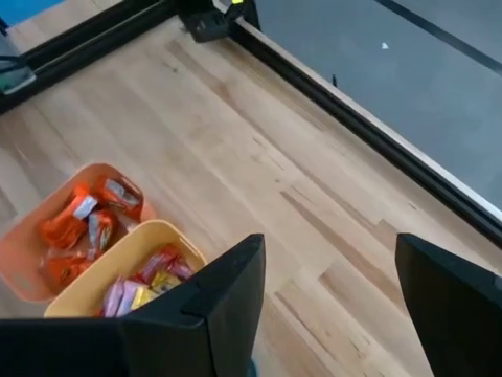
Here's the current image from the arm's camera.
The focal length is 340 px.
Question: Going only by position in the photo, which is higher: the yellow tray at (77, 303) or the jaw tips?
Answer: the jaw tips

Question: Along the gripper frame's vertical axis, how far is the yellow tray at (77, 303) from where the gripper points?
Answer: down: 18.2 centimetres

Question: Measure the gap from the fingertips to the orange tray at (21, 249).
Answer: approx. 43.7 centimetres

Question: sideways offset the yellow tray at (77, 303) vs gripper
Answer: left: 25.0 centimetres

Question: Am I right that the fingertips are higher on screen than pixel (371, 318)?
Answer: yes

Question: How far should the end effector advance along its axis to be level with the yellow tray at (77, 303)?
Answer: approx. 19.6 centimetres

